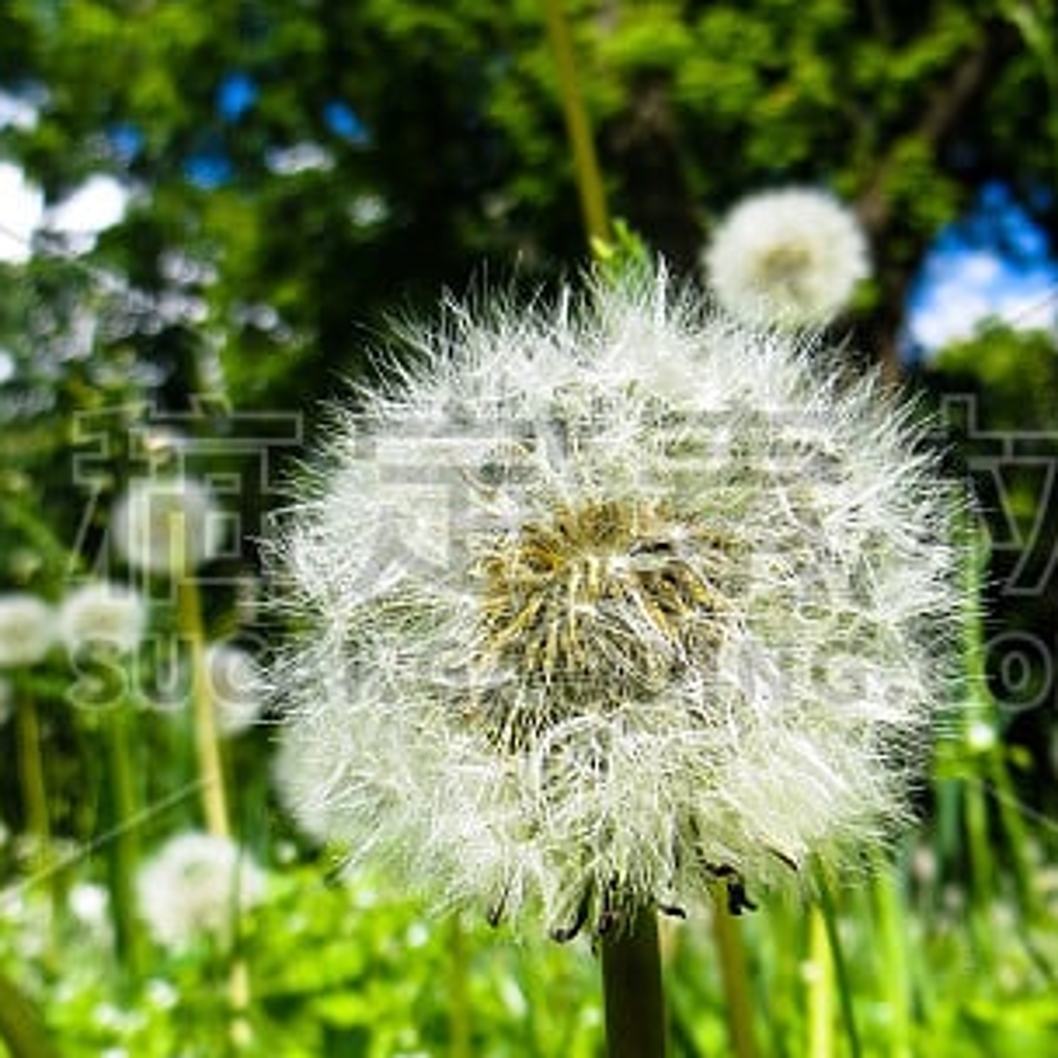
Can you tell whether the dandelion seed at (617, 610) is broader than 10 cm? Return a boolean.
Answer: false
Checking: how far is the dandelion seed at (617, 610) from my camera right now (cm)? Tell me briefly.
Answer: Looks like 20.7 cm.
